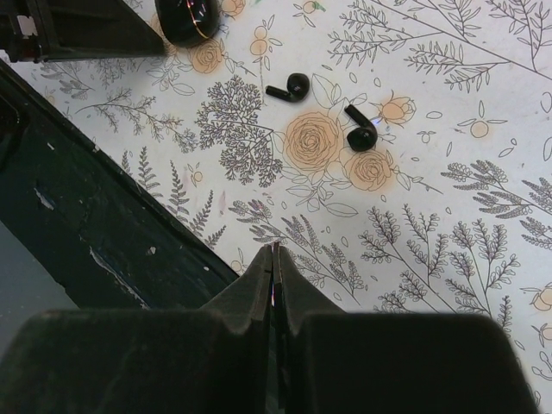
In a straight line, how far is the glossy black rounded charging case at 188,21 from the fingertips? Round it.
Something like 18 centimeters.
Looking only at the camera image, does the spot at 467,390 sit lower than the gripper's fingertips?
Yes.
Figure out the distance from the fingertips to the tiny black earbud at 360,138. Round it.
The gap is 10 centimeters.
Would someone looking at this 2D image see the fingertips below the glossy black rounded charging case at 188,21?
Yes.
